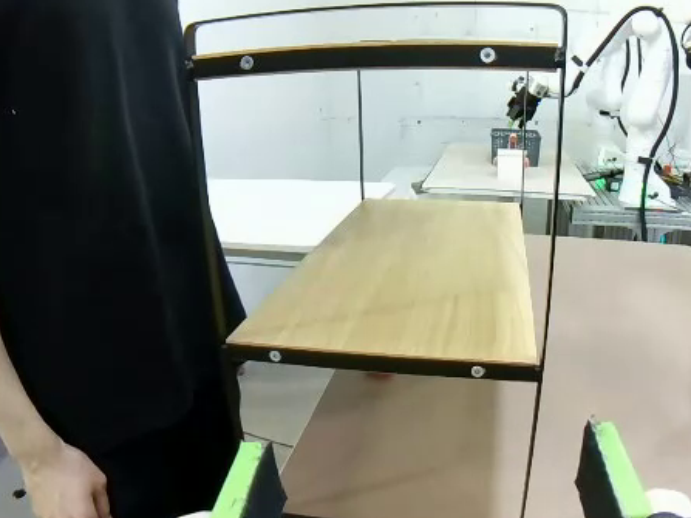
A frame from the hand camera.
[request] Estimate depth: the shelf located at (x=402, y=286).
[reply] Measured from the camera, the shelf located at (x=402, y=286) is 43.0 cm away.
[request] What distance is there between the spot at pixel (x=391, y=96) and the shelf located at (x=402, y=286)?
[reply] The segment joining the spot at pixel (x=391, y=96) and the shelf located at (x=402, y=286) has a length of 324.2 cm.
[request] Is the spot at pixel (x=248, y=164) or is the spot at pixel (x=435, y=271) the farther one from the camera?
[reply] Out of the spot at pixel (x=248, y=164) and the spot at pixel (x=435, y=271), the one further from the camera is the spot at pixel (x=248, y=164).
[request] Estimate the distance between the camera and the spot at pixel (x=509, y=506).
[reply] The spot at pixel (x=509, y=506) has a depth from the camera of 40.4 cm.
